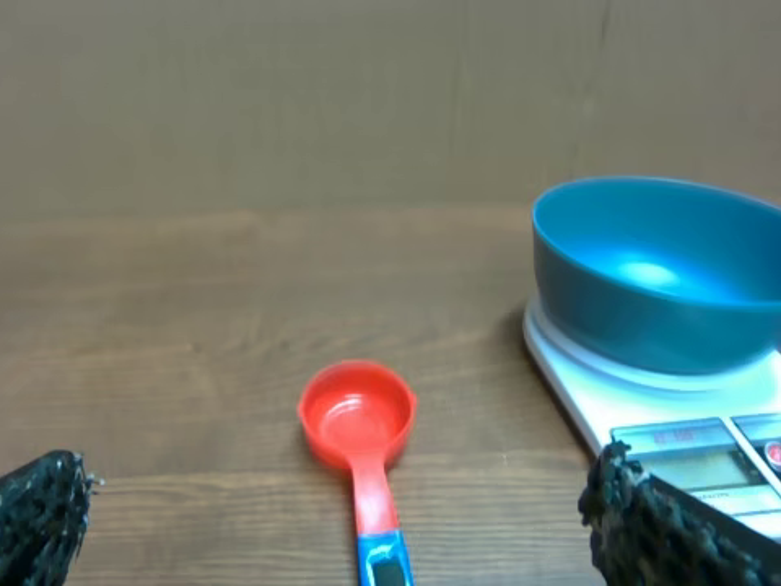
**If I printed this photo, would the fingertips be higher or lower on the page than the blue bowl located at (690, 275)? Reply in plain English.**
In the photo, the fingertips appear lower than the blue bowl located at (690, 275).

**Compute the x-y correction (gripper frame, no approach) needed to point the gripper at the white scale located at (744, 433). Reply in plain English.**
To center the white scale located at (744, 433) on the tool axis, the gripper moves 22.1cm to the right and 12.4cm down.

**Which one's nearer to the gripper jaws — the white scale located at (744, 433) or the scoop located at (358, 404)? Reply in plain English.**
Between the white scale and the scoop located at (358, 404), the end effector is closest to the scoop.

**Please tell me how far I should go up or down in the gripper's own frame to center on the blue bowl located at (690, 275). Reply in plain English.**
The gripper's vertical error to the blue bowl located at (690, 275), expressed in its own frame, is 8.3cm down.

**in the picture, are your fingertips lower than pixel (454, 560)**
No.

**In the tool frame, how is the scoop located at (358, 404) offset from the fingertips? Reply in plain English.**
The fingertips will meet the scoop located at (358, 404) after a gripper-frame move of 1.0cm to the right, 13.2cm down and 19.2cm forward.

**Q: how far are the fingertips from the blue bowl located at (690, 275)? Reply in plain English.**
The gap from the gripper tips to the blue bowl is around 38.4cm.

